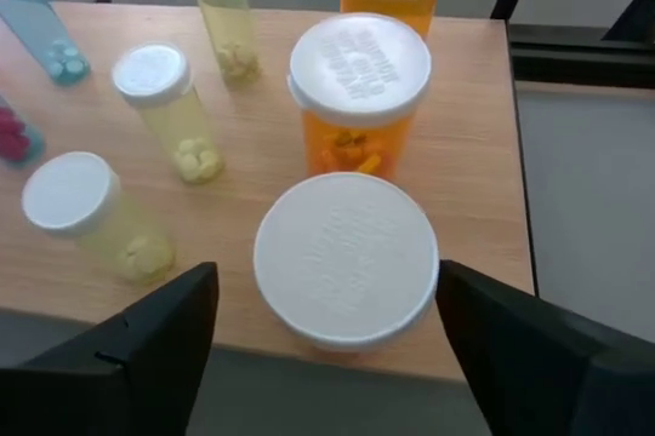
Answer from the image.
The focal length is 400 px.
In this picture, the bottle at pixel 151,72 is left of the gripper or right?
left
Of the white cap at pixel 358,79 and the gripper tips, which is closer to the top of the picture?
the white cap at pixel 358,79
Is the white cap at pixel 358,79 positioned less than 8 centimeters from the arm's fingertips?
yes
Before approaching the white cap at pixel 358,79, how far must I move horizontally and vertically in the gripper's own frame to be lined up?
right by 0.7 centimeters; up by 5.3 centimeters
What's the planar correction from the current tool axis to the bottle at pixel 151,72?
left by 6.0 centimeters; up by 5.5 centimeters
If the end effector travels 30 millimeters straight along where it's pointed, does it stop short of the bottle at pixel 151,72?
yes
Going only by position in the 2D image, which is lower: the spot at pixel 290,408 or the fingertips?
the spot at pixel 290,408
